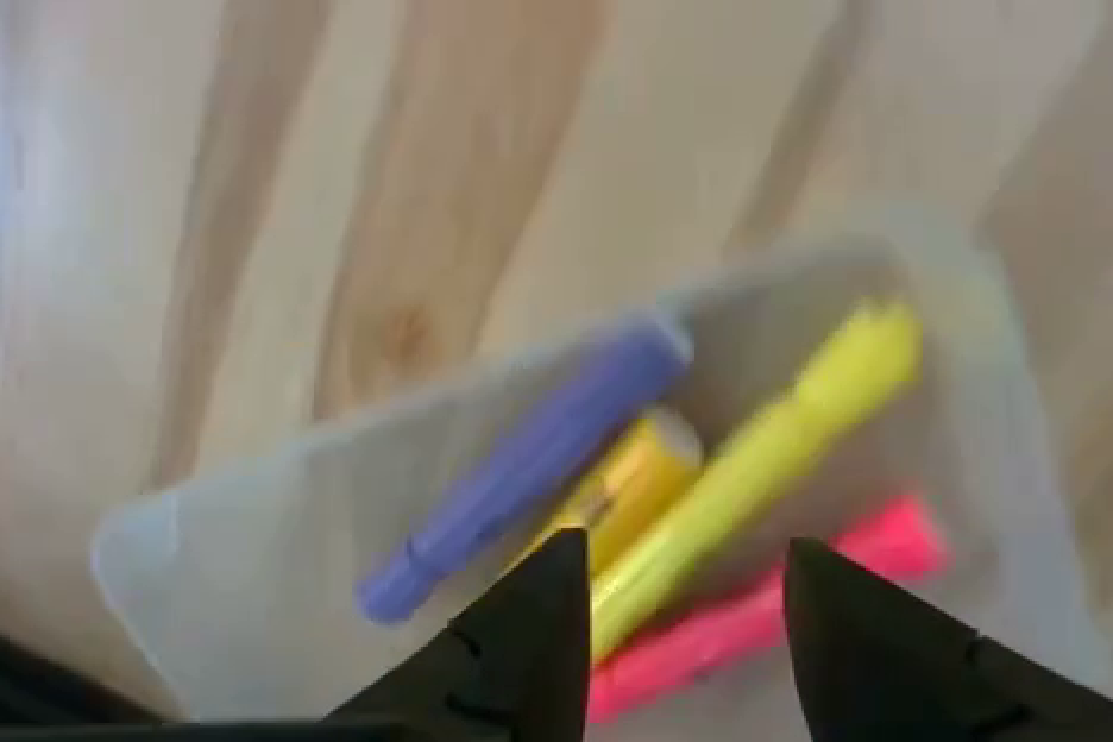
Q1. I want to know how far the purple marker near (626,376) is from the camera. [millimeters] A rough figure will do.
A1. 189 millimeters

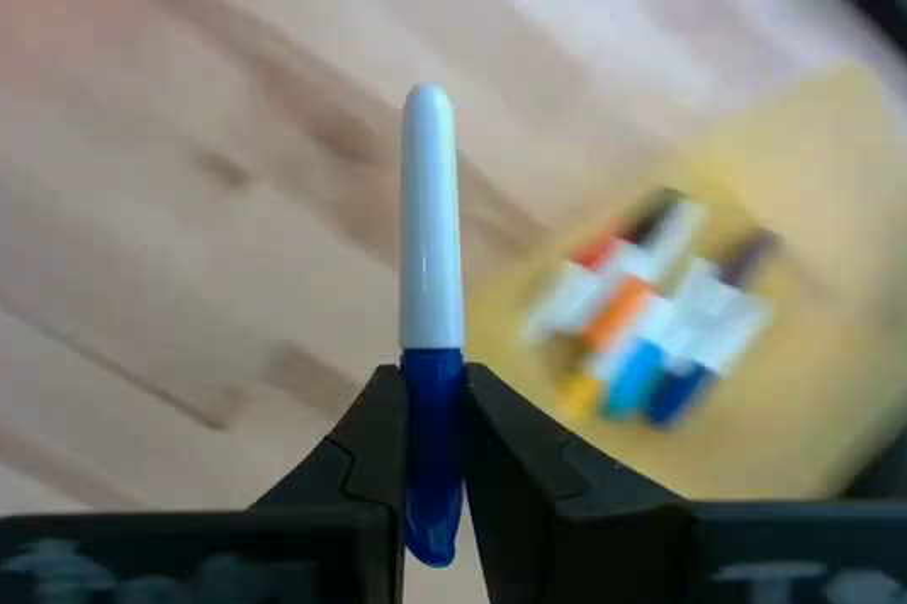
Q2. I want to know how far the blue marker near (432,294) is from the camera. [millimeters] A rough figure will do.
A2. 100 millimeters

